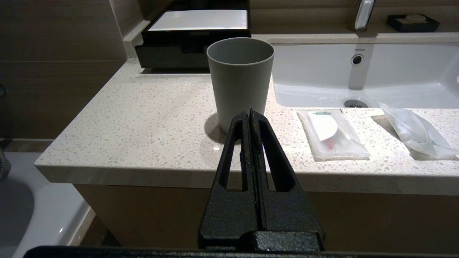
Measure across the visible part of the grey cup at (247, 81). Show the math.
True size ≈ 6.5 cm
Edges: (213, 88), (270, 78)
Size in pixels = √((270 − 213)² + (88 − 78)²) = 58 px
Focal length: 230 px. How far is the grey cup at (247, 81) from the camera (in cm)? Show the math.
Depth = focal length × true size / size in pixels = 230 × 6.5 / 58 = 25.8 cm
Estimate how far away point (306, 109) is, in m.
0.356
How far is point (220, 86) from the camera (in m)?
0.260
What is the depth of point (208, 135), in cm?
32.0
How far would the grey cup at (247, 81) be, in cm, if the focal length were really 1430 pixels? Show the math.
Depth = focal length × true size / size in pixels = 1430 × 6.5 / 58 = 160.3 cm
